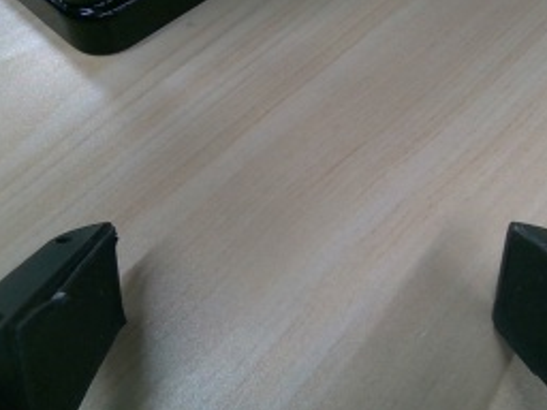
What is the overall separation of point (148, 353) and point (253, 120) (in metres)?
0.066

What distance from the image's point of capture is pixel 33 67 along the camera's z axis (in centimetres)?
13.6

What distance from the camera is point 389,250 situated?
0.110 metres

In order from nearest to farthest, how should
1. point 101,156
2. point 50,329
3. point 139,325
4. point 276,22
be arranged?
point 50,329 → point 139,325 → point 101,156 → point 276,22

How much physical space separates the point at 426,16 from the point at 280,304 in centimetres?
10.8

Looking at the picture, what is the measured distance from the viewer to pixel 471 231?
0.371ft

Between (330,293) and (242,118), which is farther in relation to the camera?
(242,118)

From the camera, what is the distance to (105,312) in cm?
8.1

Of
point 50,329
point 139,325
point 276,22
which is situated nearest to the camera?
point 50,329

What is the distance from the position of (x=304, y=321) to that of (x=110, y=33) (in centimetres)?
9.8

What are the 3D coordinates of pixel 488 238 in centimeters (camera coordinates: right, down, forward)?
(5.2, 0.8, 11.2)

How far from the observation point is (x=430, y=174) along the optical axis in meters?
0.121

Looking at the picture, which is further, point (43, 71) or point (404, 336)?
point (43, 71)

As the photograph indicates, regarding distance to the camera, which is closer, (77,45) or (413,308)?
(413,308)

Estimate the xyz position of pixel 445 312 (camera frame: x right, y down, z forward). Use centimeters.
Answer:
(3.8, 2.4, 10.3)

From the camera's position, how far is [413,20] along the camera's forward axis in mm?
151

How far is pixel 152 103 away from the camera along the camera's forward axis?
0.427 ft

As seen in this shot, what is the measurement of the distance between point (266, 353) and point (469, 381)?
0.140 ft

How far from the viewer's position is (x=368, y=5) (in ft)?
0.504

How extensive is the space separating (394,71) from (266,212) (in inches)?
2.41

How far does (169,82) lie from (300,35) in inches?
1.71

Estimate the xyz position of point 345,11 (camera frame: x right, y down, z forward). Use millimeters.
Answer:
(23, -62, 152)

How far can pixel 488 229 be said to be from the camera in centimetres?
11.4
